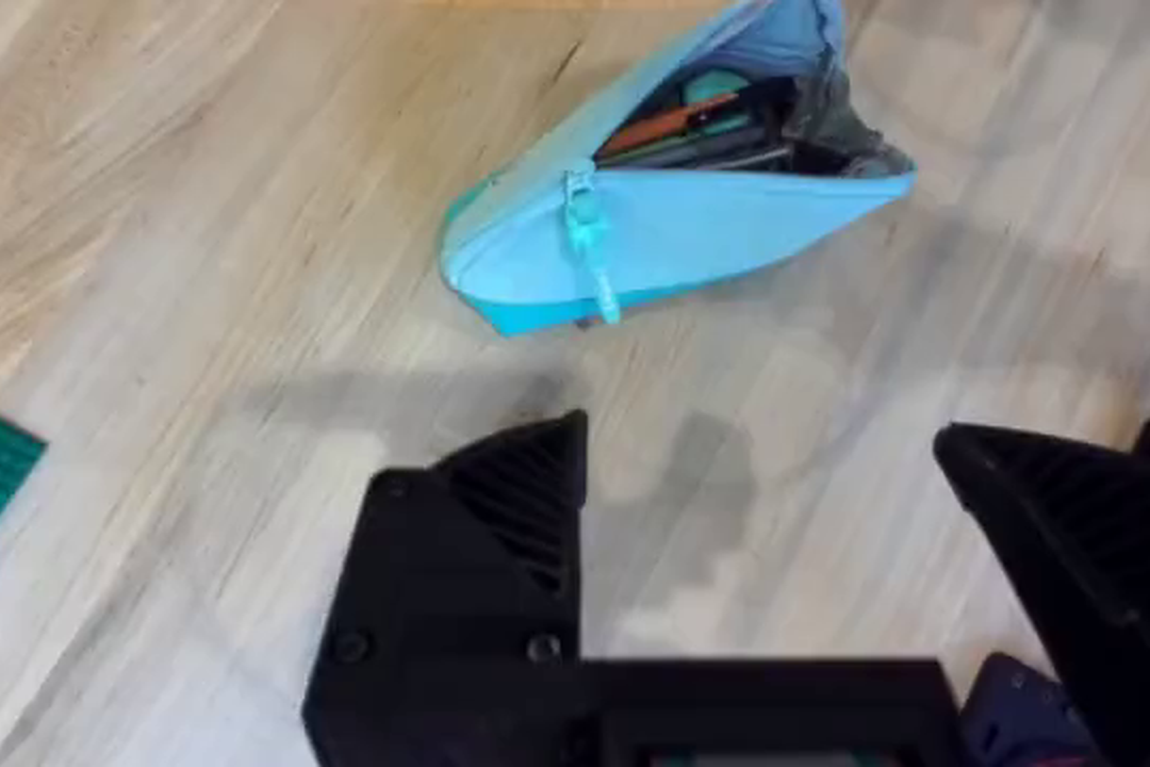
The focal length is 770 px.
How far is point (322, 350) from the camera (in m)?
0.394
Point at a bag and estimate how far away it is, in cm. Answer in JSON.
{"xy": [578, 241], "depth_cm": 34.2}
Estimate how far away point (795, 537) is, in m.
0.429
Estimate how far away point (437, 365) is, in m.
0.403
